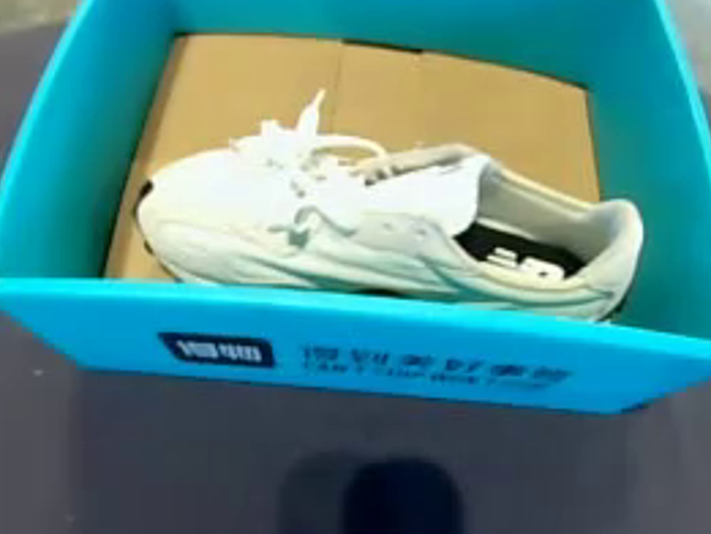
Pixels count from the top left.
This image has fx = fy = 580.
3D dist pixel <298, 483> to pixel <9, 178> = 9.4 in
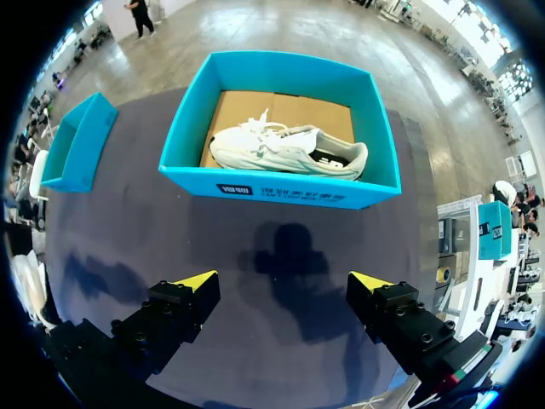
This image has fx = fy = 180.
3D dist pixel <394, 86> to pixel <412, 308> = 100.8 in
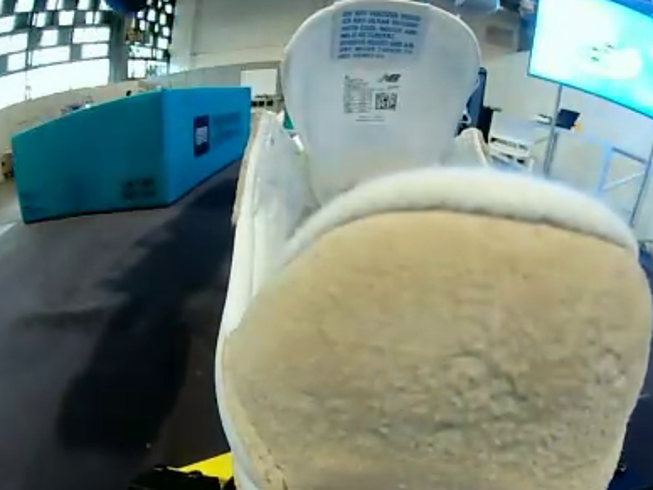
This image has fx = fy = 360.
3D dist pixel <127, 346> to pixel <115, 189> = 11.5 in
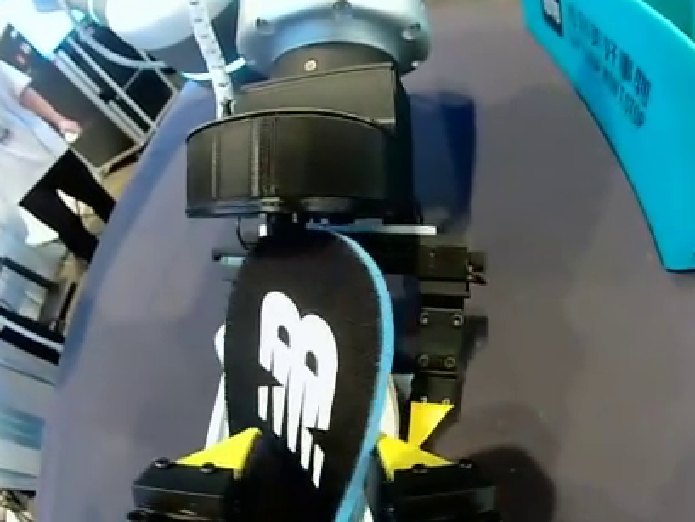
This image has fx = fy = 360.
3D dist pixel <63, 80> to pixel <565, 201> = 116.9 in
